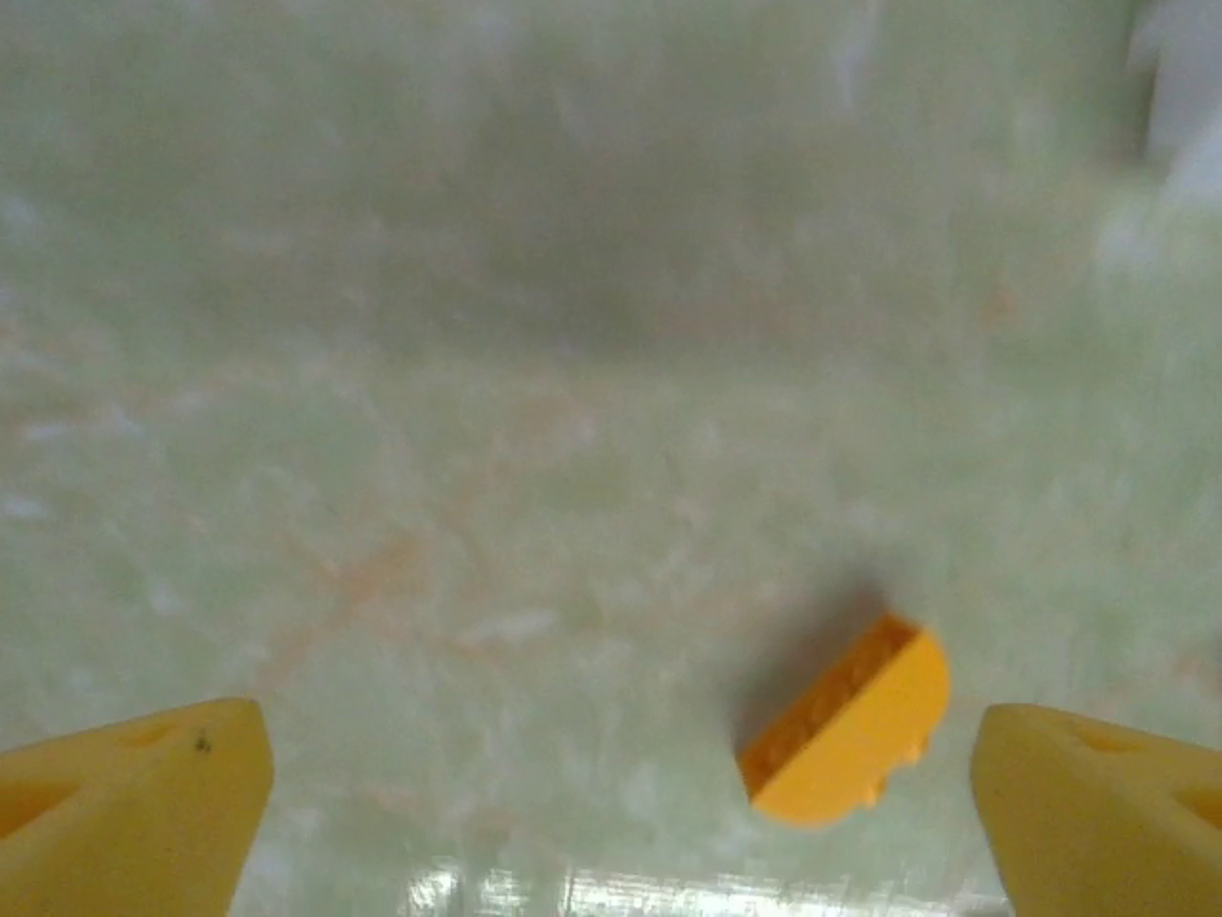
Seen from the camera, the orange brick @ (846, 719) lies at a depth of 7.6 inches.
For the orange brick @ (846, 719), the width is 1.3 inches.
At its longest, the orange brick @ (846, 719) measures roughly 2.5 inches.
